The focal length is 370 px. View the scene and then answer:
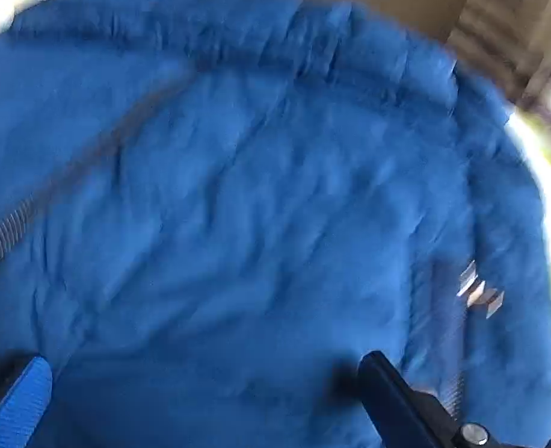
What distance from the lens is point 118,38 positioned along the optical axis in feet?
0.847

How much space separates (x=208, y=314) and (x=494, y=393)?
122 millimetres

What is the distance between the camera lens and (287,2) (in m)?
0.295

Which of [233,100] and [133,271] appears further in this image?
[233,100]

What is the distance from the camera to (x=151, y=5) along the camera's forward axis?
0.271 m

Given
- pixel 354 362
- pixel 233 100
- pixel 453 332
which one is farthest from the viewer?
pixel 233 100

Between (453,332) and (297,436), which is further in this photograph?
(453,332)

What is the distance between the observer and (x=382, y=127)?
235 mm

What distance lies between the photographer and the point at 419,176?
0.207 m

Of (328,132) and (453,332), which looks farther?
(328,132)

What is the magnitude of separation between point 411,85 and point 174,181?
0.632 feet

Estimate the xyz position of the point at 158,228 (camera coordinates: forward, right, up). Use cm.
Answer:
(14.1, -4.5, -0.1)

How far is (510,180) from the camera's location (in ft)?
0.760

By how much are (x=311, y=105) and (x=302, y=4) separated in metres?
0.134

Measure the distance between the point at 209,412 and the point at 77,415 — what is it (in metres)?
0.040

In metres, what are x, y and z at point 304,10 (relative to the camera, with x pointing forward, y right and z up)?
(0.286, 0.033, 0.183)

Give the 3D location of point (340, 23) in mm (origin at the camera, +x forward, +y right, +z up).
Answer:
(277, 60, 165)

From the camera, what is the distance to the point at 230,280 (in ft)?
0.439

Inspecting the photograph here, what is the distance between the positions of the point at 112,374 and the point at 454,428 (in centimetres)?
9.8

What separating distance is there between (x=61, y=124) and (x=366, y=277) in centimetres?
17.3

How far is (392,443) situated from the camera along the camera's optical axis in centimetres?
8.8

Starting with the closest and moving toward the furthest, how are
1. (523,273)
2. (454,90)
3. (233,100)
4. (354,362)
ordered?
1. (354,362)
2. (523,273)
3. (233,100)
4. (454,90)

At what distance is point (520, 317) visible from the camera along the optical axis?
6.02 inches
